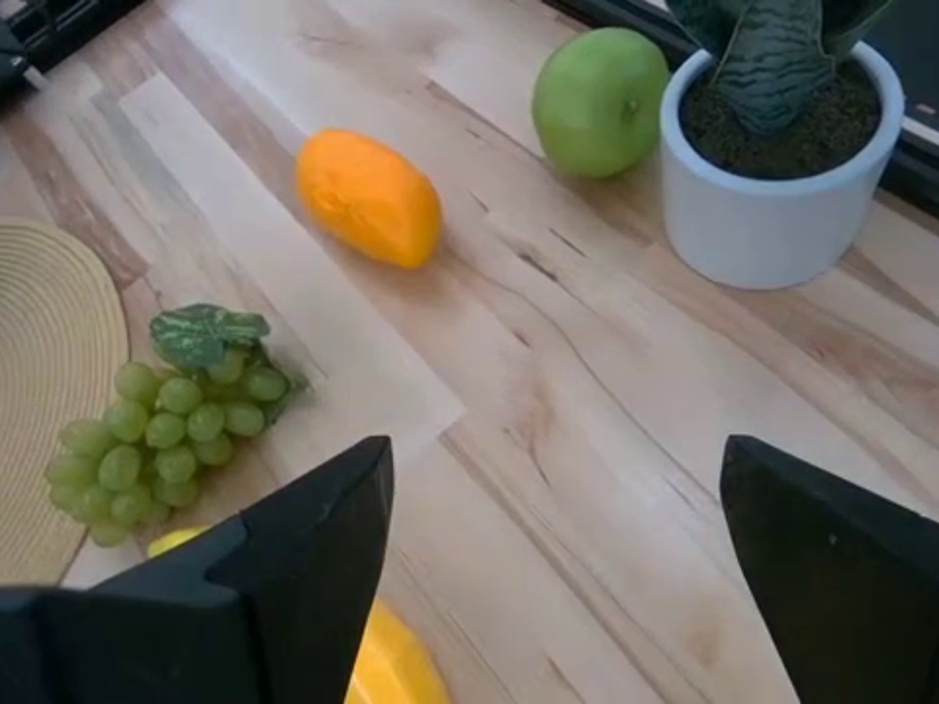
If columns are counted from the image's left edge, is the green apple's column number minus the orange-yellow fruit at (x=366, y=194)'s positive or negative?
positive
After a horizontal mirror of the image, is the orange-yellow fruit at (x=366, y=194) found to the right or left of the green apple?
right
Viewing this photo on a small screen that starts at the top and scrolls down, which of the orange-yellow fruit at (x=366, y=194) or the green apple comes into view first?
the green apple
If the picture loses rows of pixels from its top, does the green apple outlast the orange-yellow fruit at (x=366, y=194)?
no
